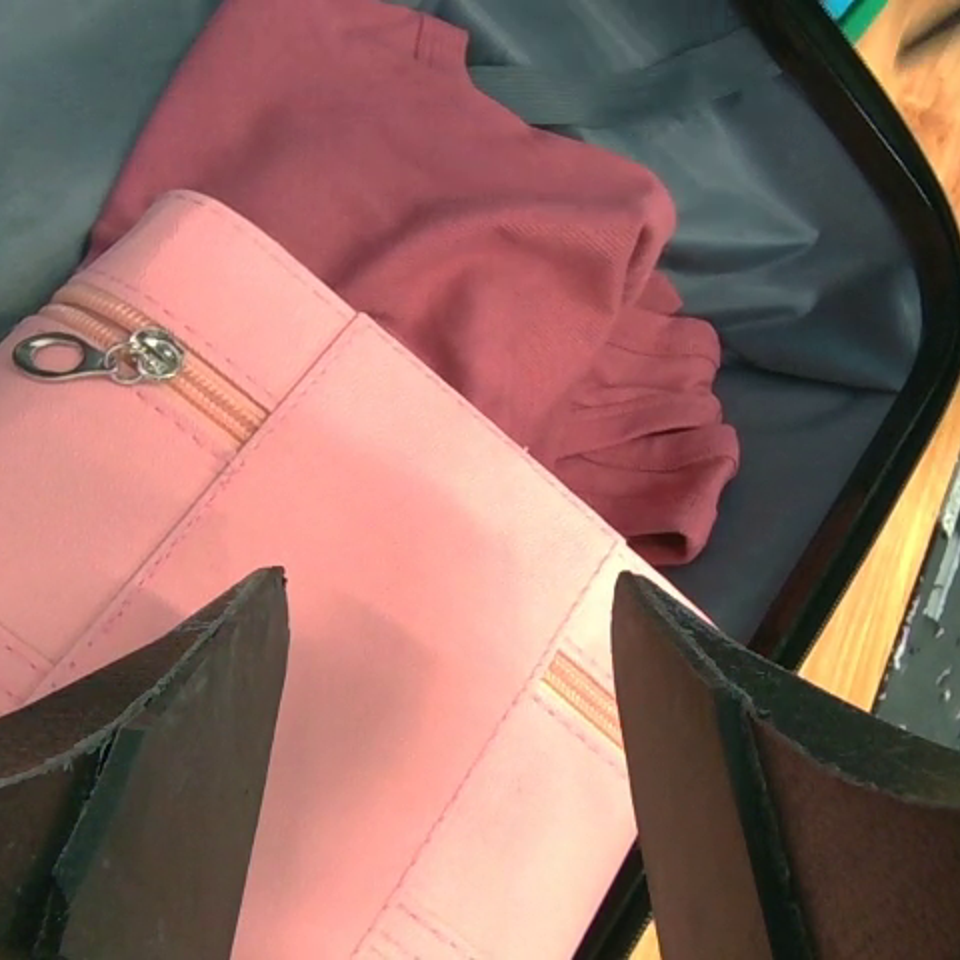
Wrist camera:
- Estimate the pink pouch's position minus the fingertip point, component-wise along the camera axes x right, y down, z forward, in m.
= (-0.054, -0.029, 0.033)
